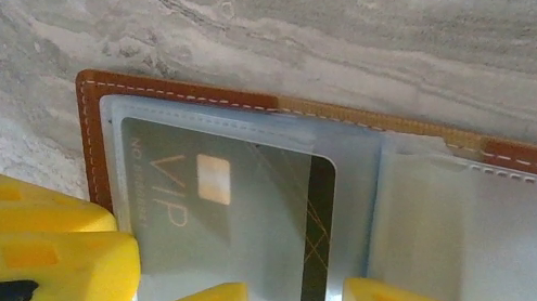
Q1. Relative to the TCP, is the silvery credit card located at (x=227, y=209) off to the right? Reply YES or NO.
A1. NO

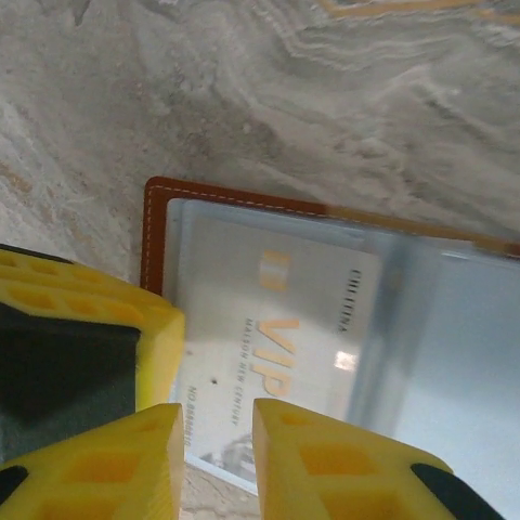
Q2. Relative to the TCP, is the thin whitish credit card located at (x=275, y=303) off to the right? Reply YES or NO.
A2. YES

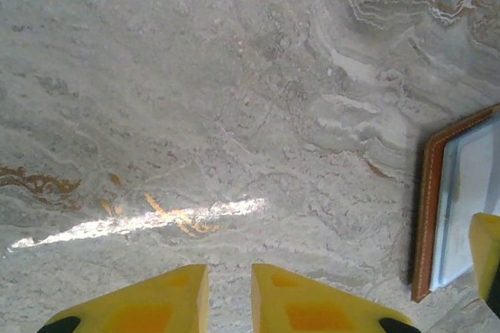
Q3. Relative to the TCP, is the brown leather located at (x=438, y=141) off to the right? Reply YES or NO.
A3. YES

